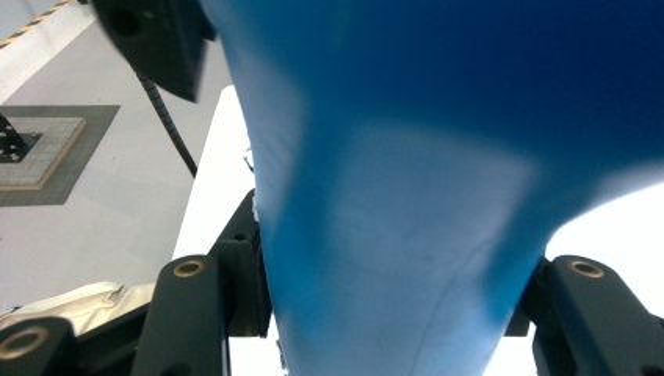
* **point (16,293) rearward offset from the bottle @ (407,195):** 79.4 cm.
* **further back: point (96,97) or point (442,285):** Point (96,97).
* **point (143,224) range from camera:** 100.4 cm.
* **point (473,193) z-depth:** 5.0 cm.
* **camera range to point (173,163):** 119.2 cm.
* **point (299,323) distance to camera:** 7.5 cm.
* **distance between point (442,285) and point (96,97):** 172.7 cm.
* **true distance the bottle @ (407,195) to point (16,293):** 115.5 cm.
